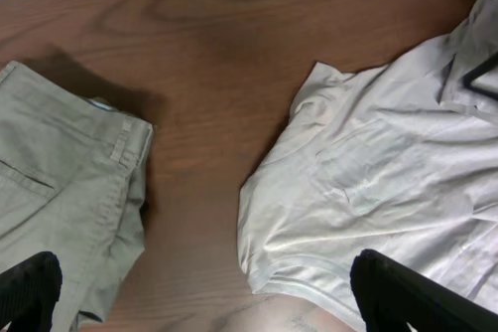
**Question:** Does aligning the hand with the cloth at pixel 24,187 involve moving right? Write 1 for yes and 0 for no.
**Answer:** 0

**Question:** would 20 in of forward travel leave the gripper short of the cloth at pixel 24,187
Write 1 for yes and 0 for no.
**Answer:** 0

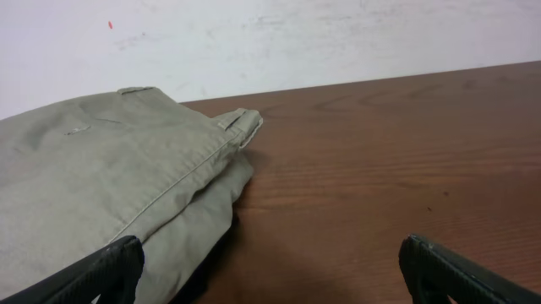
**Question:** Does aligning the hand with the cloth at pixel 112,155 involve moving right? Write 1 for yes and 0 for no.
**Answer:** 0

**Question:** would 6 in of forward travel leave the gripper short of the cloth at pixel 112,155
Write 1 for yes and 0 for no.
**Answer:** 0

